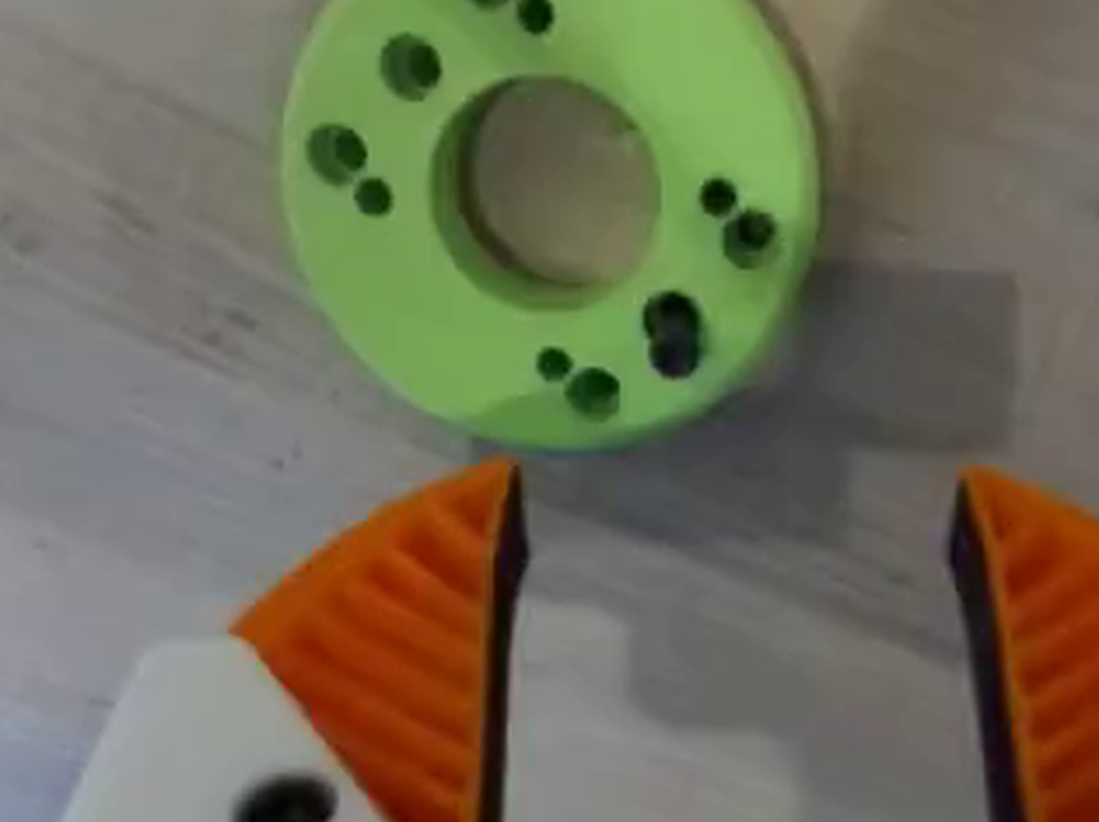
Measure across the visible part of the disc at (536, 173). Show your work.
Physical size ≈ 9.1 cm
Edges: (278, 173), (820, 173)
Size in pixels = 820 - 278 = 542 px
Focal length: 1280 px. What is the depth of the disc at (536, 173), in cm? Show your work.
Distance from the camera = focal length * physical size / size in pixels = 1280 * 9.1 / 542 = 21.5 cm
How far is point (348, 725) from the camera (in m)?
0.13
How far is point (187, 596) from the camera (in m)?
0.27
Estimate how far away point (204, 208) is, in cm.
23.9
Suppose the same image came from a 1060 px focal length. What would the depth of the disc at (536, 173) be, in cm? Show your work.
Distance from the camera = focal length * physical size / size in pixels = 1060 * 9.1 / 542 = 17.8 cm
